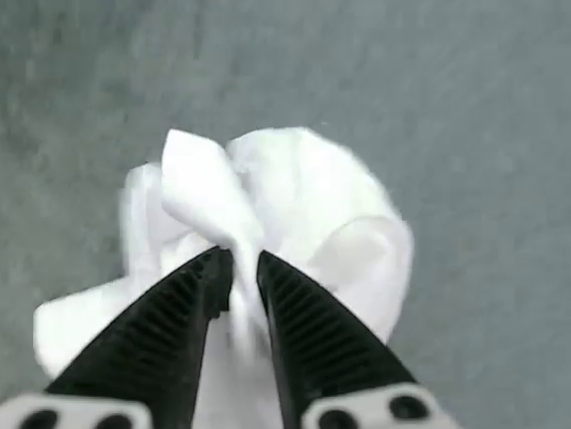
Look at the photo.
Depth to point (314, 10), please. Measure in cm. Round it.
27

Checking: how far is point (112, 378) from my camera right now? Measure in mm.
85

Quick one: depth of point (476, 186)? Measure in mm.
333

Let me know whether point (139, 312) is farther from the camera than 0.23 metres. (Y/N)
N

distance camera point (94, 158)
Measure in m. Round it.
0.25

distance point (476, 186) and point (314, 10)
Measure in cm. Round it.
17

